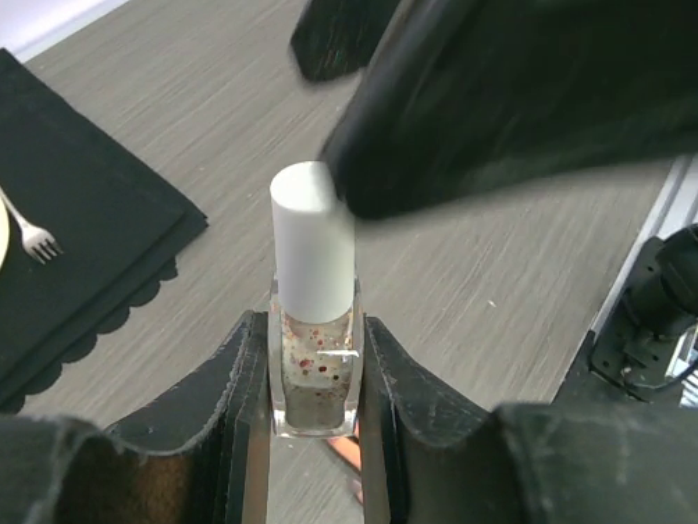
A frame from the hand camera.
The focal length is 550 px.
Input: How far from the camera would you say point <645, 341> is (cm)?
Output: 56.4 cm
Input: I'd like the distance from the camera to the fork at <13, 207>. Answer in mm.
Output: 525 mm
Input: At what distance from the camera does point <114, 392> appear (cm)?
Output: 46.7 cm
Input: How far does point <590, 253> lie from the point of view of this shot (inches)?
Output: 24.6 in
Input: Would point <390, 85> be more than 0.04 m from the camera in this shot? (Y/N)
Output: Y
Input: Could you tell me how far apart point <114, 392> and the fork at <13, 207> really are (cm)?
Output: 22.0 cm
